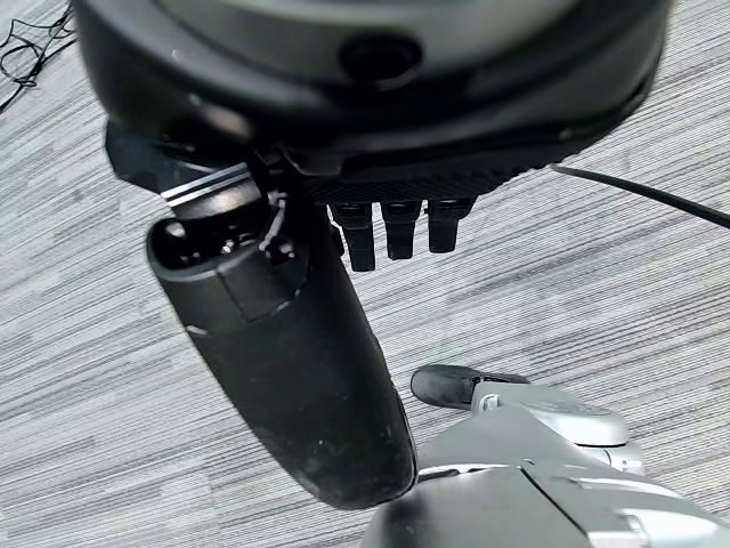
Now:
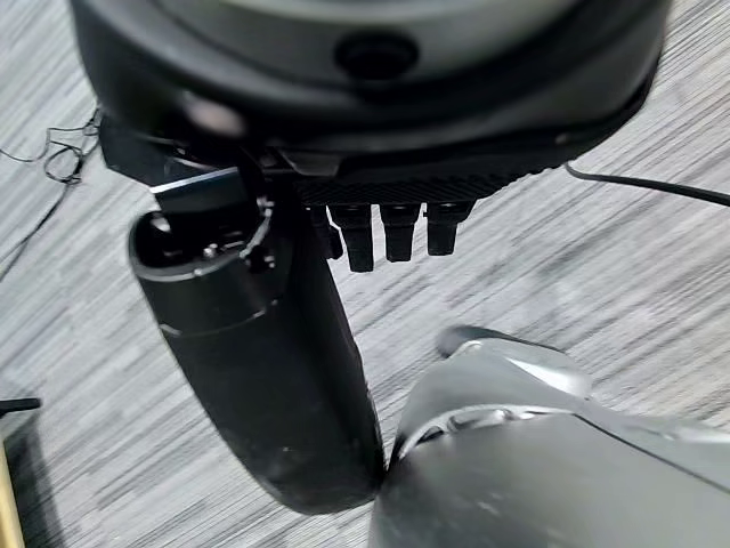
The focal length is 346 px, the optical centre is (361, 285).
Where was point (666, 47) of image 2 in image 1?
hidden
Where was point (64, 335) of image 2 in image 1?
out of view
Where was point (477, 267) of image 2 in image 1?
[393, 276]
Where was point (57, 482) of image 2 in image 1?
out of view
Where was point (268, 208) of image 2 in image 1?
on the gripper
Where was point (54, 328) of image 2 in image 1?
out of view
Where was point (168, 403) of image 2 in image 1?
[81, 335]
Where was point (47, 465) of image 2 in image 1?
out of view
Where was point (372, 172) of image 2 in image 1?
on the gripper
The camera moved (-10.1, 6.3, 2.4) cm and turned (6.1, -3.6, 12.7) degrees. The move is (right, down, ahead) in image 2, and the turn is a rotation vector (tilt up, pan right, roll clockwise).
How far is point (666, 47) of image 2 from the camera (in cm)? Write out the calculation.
Same point in image 1: hidden, so can't triangulate
Depth by eye ≈ 55.5 cm
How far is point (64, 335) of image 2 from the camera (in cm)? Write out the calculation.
Same point in image 1: out of view, so can't triangulate
Depth by eye ≈ 92.7 cm
